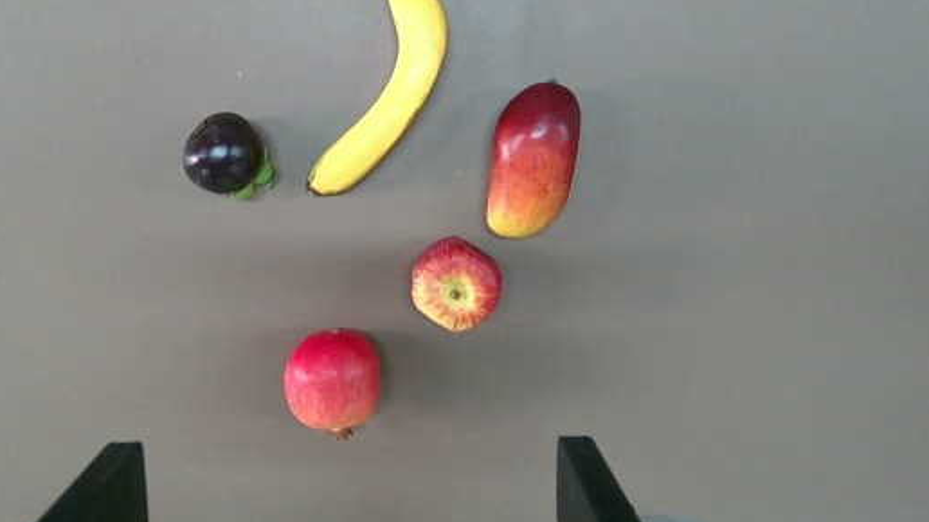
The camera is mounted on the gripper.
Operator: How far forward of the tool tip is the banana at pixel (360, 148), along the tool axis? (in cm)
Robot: 37.0 centimeters
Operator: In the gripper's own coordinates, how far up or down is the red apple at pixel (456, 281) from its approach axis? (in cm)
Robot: down 3.5 centimeters
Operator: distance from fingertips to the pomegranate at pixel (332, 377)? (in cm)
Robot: 36.7 centimeters
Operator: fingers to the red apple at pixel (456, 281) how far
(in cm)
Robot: 35.6 centimeters
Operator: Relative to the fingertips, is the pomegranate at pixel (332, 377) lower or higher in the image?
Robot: higher
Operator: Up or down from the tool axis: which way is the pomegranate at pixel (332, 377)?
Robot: down
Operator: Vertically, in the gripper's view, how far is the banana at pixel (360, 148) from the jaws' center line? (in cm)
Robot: up 6.2 centimeters
